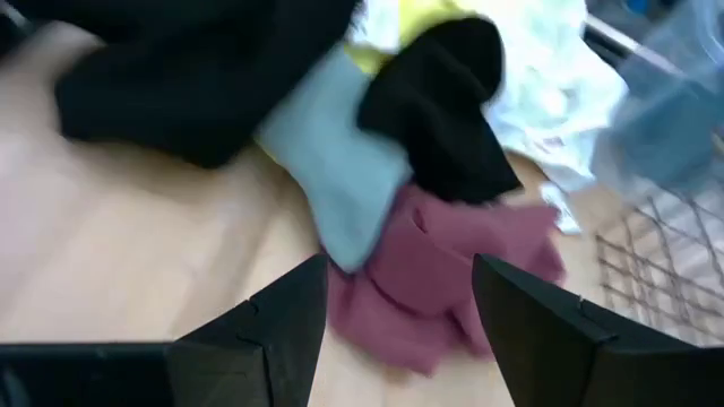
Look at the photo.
Prompt: how much do we shift the wrist sideways to center the fingers on the maroon cloth near (453, 271)
[1] left: 3.7 cm
[2] right: 3.7 cm
Response: 2

Prompt: how much do we shift the wrist sideways to center the fingers on the black cloth near (447, 103)
[1] left: 4.1 cm
[2] right: 4.1 cm
Response: 2

Prompt: how much do we shift the wrist sideways to center the fingers on the pale teal cloth near (334, 170)
[1] left: 2.8 cm
[2] right: 2.8 cm
Response: 1

Prompt: How far should I advance the hand so its fingertips are level with the black cloth near (447, 103)?
[1] 26.9 cm
[2] 13.6 cm
[3] 6.9 cm
[4] 3.5 cm
Response: 2

Prompt: How far in the gripper's pointing direction does the maroon cloth near (453, 271) lie beyond the fingertips?
[1] 19.2 cm
[2] 11.9 cm
[3] 7.3 cm
Response: 3

